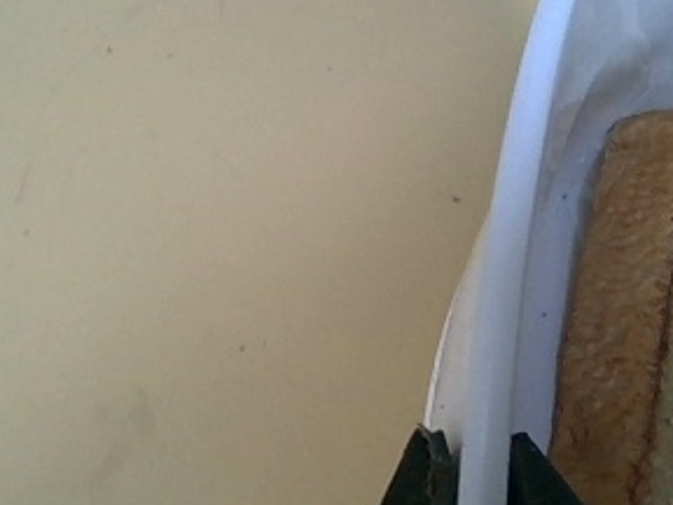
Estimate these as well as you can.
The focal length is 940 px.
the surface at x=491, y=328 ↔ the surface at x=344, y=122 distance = 11.9 centimetres
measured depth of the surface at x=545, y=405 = 13.1 centimetres
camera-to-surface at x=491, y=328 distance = 8.3 centimetres
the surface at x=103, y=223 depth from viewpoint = 14.9 centimetres
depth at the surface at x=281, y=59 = 18.4 centimetres
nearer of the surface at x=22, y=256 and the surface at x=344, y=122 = the surface at x=22, y=256
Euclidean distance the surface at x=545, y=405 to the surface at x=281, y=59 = 8.9 centimetres
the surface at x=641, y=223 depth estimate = 13.6 centimetres
